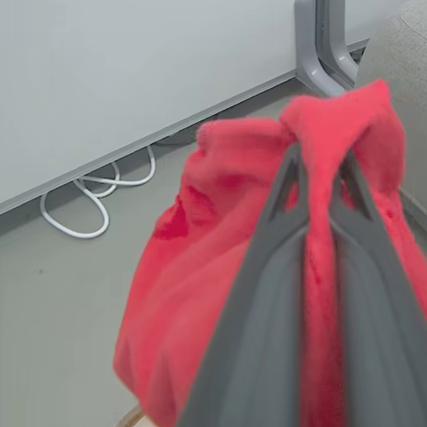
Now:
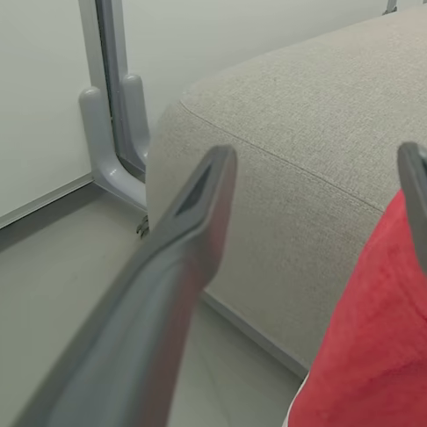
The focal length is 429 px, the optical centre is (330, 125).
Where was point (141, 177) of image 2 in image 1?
[334, 77]
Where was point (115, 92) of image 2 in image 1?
out of view
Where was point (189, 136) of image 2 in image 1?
[411, 53]
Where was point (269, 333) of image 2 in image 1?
out of view
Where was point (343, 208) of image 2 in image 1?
out of view
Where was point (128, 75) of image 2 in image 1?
out of view
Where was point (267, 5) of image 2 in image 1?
out of view
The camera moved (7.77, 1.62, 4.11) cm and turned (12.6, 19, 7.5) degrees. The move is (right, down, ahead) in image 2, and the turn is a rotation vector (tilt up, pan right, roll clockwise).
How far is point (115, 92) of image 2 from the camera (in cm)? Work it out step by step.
Match in image 1: out of view, so can't triangulate
Depth by eye ~ 77.3 cm
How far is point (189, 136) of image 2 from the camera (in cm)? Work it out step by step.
Match in image 1: (411, 53)
Lens distortion: small
Without the rotation = (411, 53) rotated by (-12.6, -19, -7.5) degrees = (263, 148)
Shift in x = 263 - 189 = 74 px
Pixels from centre = 263 - 330 = -67 px
Depth = (focal length * move right - pixels from centre * move ahead) / shift = (429 * 7.77 - (-67) * 4.11) / 74 = (3333.33 - (-275.37)) / 74 = 3608.7 / 74 = 48.8 cm
